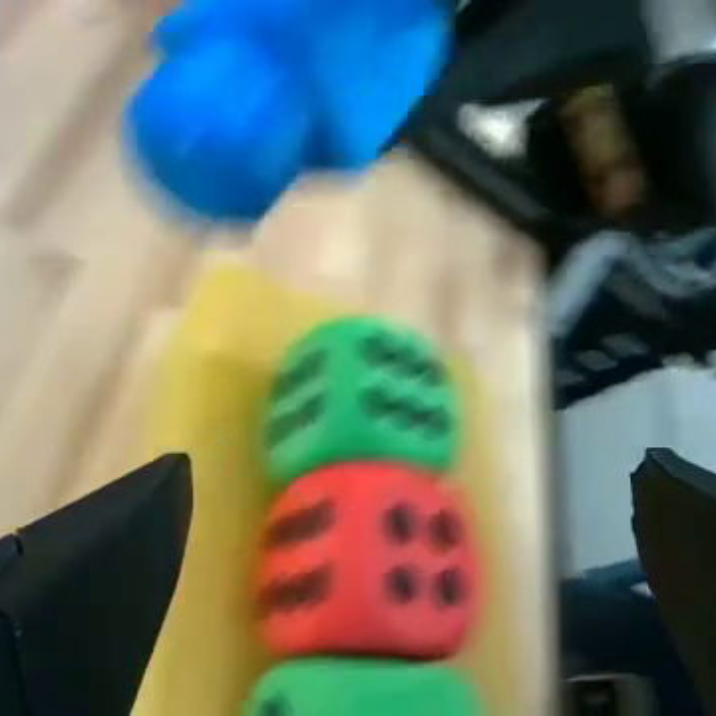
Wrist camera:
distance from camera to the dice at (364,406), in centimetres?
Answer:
30.3 cm.
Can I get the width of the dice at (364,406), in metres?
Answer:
0.100 m.
